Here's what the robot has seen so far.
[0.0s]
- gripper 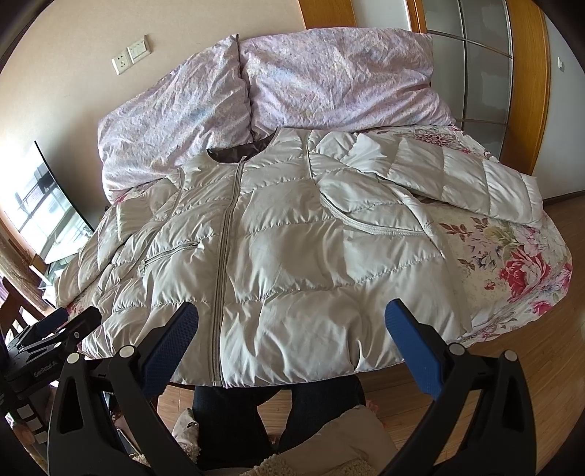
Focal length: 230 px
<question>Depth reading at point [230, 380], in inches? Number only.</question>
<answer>7.5</answer>
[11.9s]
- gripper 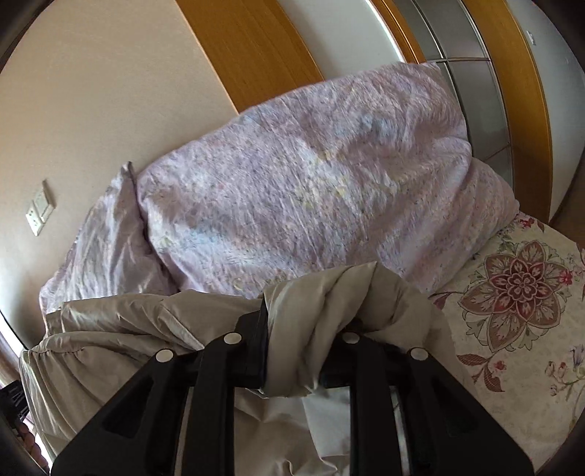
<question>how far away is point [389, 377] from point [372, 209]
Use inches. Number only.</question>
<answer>7.7</answer>
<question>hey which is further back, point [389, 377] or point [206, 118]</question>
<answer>point [206, 118]</answer>
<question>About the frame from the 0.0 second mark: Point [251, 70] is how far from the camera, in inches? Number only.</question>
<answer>19.0</answer>
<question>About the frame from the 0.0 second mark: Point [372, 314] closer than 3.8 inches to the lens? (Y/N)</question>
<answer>N</answer>
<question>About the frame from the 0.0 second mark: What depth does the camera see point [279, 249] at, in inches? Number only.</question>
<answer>11.0</answer>
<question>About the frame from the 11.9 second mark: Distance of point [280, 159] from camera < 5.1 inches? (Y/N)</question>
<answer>N</answer>
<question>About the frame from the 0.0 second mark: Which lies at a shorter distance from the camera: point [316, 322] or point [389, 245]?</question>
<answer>point [316, 322]</answer>
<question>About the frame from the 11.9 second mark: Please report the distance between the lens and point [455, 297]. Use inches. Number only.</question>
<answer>9.0</answer>
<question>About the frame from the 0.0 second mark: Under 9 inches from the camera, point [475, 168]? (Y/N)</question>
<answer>N</answer>
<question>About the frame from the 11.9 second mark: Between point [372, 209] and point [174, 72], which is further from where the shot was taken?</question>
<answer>point [174, 72]</answer>
